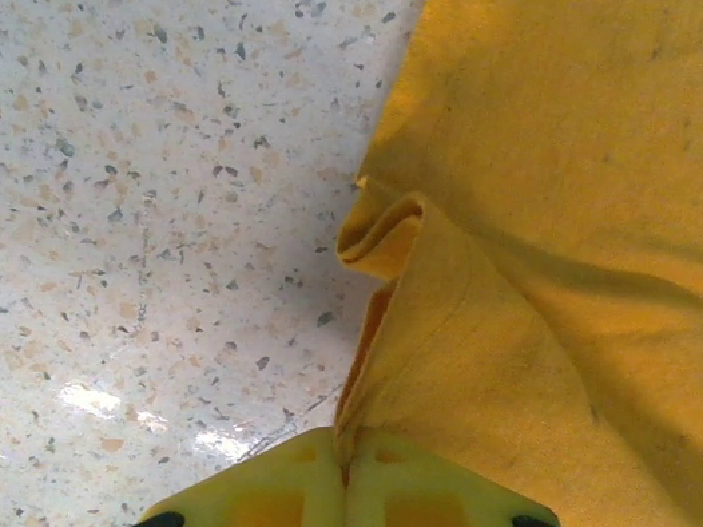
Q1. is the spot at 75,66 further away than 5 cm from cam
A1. yes

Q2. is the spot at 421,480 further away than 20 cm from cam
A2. no

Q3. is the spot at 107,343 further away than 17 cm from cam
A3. no

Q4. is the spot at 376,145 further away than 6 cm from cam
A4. yes

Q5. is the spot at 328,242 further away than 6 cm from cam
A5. yes

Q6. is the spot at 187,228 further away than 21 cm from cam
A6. no

